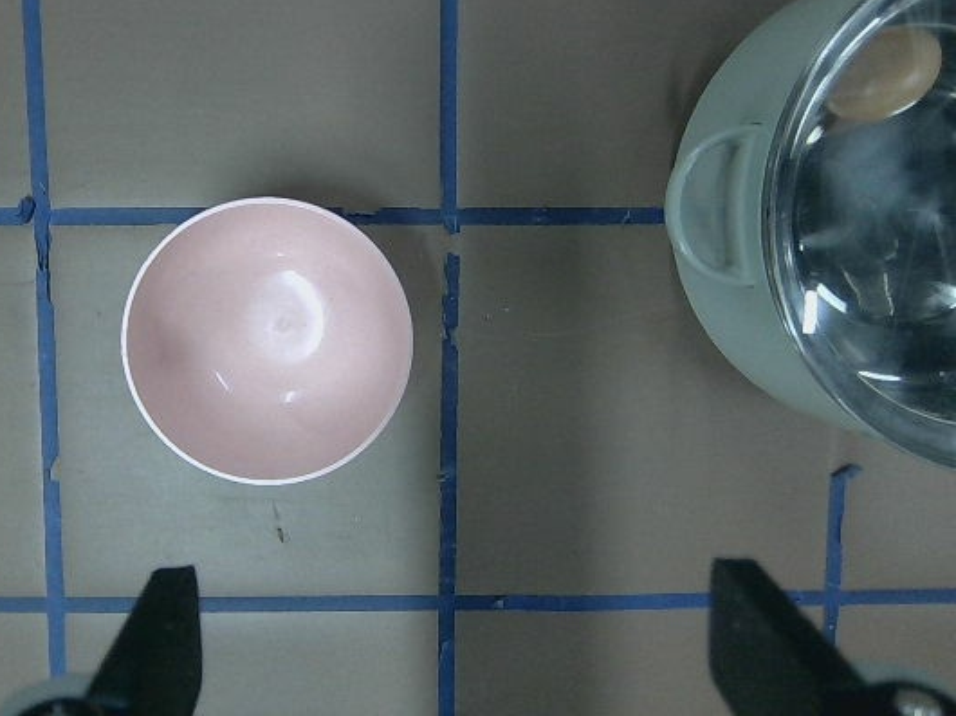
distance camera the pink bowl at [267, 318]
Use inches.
19.2in.
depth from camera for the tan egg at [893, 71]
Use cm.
41.3cm.
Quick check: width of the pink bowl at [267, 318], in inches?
5.9in.
